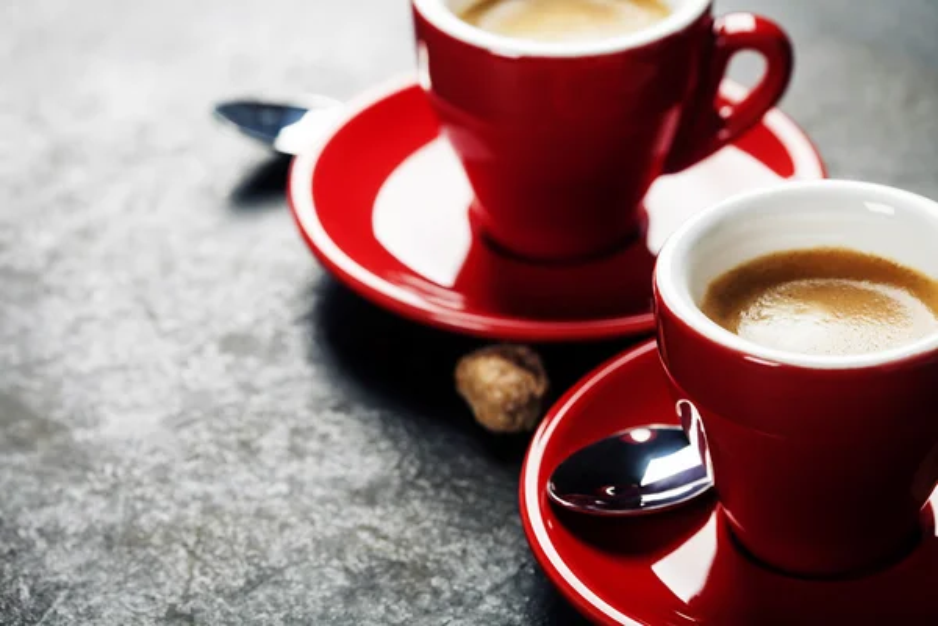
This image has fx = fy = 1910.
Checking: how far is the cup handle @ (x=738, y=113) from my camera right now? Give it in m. 0.432 metres.
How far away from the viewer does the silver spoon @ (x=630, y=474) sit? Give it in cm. 35.9 centimetres.
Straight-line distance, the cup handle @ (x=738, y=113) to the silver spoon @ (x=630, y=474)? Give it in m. 0.109 metres.
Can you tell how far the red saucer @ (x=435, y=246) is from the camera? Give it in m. 0.434 metres.
